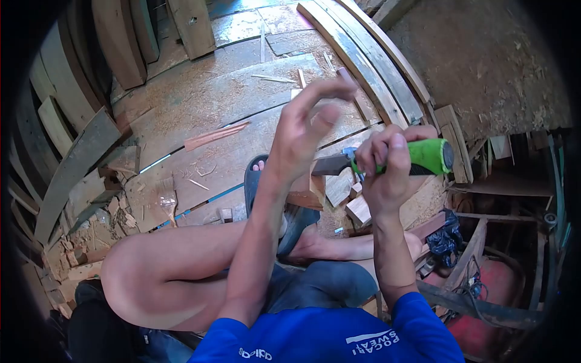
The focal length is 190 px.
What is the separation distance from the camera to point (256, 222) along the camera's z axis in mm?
230

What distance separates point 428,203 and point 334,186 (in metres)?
0.52

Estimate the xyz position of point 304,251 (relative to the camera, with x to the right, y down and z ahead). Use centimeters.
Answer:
(2.8, 20.8, 51.8)

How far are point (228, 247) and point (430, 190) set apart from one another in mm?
872

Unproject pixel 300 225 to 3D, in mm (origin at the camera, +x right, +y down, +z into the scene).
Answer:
(15, 124, 492)

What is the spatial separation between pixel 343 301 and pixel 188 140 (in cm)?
65.2

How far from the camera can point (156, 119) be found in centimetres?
46.1

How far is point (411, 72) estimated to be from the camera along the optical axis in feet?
2.02

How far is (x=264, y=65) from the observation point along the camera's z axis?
561 millimetres

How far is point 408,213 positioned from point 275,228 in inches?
25.47

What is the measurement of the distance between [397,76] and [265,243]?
0.80m

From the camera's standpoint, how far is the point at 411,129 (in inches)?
5.65

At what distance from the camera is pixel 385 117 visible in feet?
2.20

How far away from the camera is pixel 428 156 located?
0.12 metres

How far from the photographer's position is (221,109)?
1.736 ft

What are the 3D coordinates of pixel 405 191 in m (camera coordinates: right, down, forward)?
(0.106, 0.011, 0.157)

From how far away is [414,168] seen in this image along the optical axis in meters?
0.14
